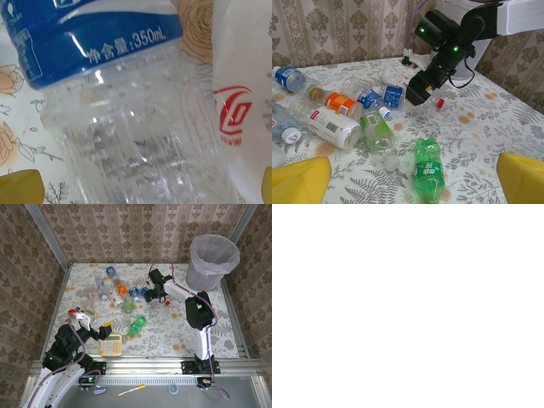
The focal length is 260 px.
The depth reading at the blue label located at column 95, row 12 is 7 cm.
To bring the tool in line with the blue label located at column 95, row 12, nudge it left.
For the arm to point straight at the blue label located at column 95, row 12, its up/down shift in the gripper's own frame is 6 cm up.
